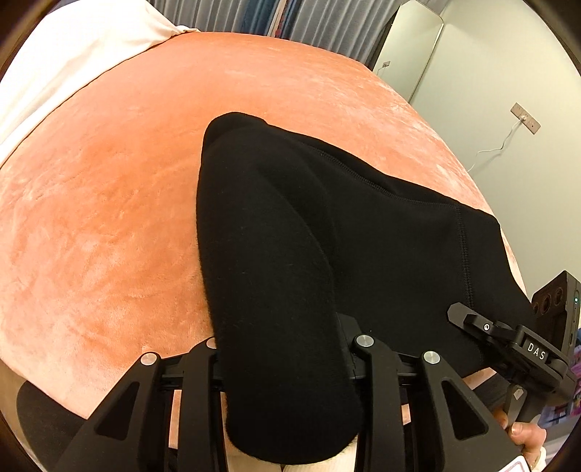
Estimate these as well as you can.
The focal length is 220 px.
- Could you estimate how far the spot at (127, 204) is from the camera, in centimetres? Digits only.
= 17.0
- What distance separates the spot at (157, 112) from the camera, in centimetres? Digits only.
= 24.9
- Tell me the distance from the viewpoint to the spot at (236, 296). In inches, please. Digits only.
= 3.0
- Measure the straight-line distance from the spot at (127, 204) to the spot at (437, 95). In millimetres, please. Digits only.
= 2239
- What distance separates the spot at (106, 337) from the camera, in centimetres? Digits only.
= 11.2
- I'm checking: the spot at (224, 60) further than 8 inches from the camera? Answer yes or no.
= yes
